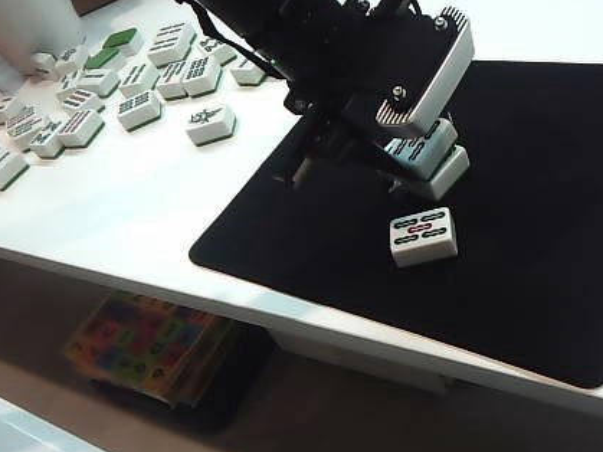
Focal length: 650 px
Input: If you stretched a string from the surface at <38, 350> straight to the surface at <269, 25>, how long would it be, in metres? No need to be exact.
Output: Around 1.65 metres.
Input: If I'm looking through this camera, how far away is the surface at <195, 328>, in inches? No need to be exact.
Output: Roughly 53 inches.
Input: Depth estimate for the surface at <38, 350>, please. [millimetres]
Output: Depth: 1828 millimetres.
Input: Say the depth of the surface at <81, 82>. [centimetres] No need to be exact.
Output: It's 89 centimetres away.
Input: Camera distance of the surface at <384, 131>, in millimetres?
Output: About 389 millimetres.
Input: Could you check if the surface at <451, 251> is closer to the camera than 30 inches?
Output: yes
